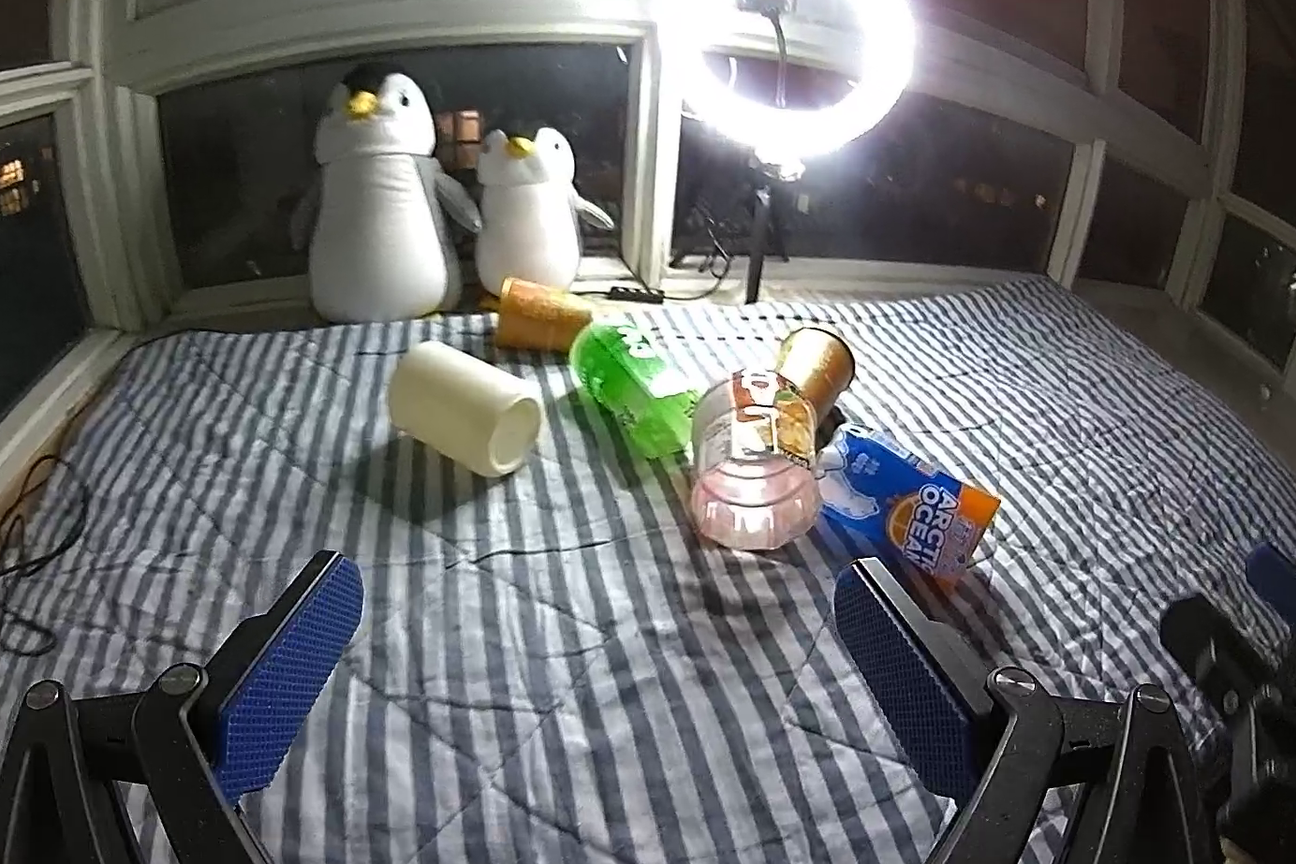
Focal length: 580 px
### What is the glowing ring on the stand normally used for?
Lighting photos or videos

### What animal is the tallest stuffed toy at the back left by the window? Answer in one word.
Penguin

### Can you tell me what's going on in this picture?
A gripper with blue pads faces a striped cloth scattered with cups, bottles and a blue and orange carton, with two plush toys and a bright ring light by the dark windows behind.

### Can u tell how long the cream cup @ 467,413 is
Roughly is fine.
~5 inches

